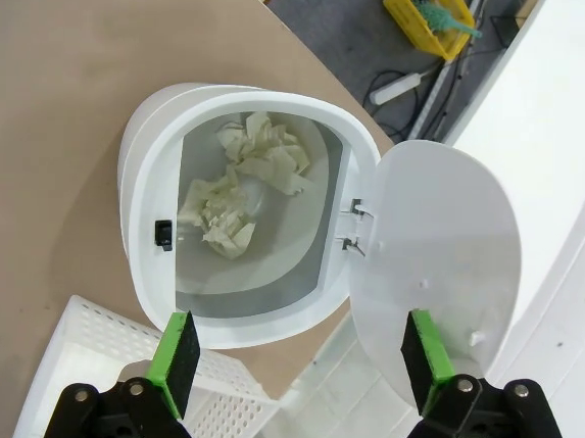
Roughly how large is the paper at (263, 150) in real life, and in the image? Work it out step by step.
True size: about 6.4 cm
Opposite edges: (246, 123), (293, 194)
Size in pixels = sqrt((293 - 246)^2 + (194 - 123)^2) = 85 px
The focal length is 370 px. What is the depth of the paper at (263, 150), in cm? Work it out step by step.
Depth = focal length * true size / size in pixels = 370 * 6.4 / 85 = 27.9 cm
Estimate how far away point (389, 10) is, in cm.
129.5
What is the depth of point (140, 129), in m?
0.17
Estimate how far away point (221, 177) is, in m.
0.29
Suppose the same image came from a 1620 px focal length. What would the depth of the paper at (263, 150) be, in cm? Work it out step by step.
Depth = focal length * true size / size in pixels = 1620 * 6.4 / 85 = 122.0 cm
